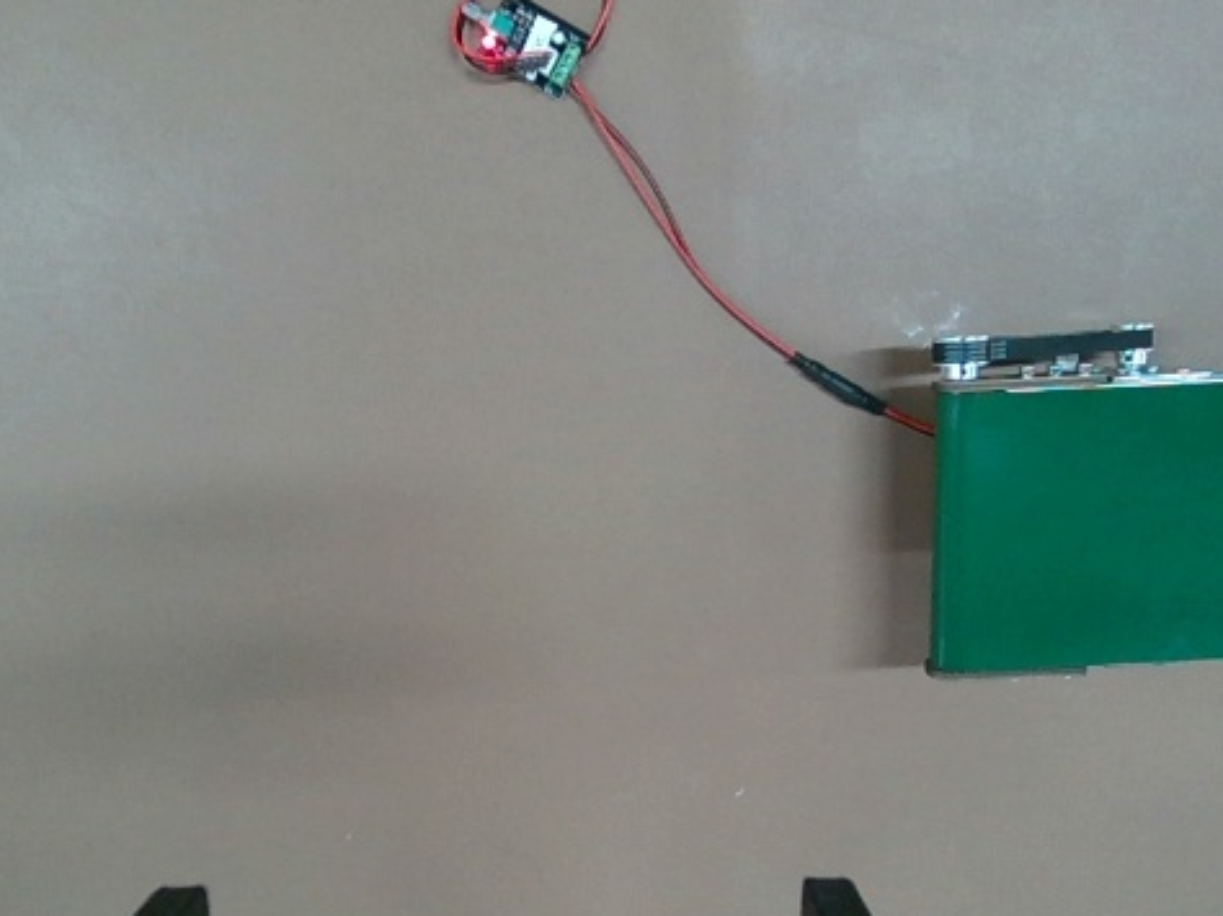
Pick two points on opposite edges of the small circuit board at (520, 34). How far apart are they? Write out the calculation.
Actual size ~ 5.1 cm
Opposite edges: (489, 15), (574, 69)
Apparent size = sqrt((574 - 489)**2 + (69 - 15)**2) = 101 px
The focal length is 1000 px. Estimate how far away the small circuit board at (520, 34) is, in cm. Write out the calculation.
Distance = focal length * actual size / apparent size = 1000 * 5.1 / 101 = 50.5 cm
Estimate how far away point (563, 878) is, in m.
0.642
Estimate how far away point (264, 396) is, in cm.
57.1
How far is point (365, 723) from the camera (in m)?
0.618
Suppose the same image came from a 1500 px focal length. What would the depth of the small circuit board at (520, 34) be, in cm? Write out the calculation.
Distance = focal length * actual size / apparent size = 1500 * 5.1 / 101 = 75.7 cm
